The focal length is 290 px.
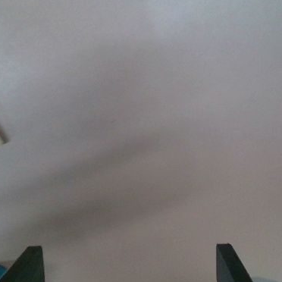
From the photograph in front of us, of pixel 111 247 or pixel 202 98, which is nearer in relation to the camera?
pixel 202 98

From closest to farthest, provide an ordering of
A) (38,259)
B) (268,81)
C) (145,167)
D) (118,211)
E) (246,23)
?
(38,259) → (246,23) → (268,81) → (145,167) → (118,211)

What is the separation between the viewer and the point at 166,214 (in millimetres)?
530

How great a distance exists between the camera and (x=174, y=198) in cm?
51.6

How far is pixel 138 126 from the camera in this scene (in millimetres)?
470

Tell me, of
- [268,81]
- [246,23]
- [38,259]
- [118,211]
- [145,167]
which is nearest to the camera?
[38,259]

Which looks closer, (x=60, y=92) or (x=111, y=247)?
(x=60, y=92)

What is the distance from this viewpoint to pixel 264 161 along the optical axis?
48.0cm

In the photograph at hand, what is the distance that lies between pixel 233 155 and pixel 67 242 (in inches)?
13.80

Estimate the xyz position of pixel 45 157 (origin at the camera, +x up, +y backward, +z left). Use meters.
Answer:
(-0.027, -0.498, 0.160)

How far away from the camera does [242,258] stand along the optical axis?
559 millimetres

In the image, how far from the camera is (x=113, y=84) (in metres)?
0.45

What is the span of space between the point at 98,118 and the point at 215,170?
211 mm

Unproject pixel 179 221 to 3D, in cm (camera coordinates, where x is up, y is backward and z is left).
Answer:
(-14.8, -53.4, -7.0)

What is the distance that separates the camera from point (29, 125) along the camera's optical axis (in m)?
0.48

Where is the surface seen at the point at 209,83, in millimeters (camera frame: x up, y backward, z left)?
(86, -437, -103)

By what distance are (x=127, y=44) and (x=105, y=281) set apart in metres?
0.46

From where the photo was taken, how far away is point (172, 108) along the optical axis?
0.46m

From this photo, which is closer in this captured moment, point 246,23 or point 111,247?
point 246,23

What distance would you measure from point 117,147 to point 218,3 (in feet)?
0.86

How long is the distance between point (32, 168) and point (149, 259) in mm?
281

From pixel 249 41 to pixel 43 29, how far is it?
0.29m

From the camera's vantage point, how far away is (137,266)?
57.8cm
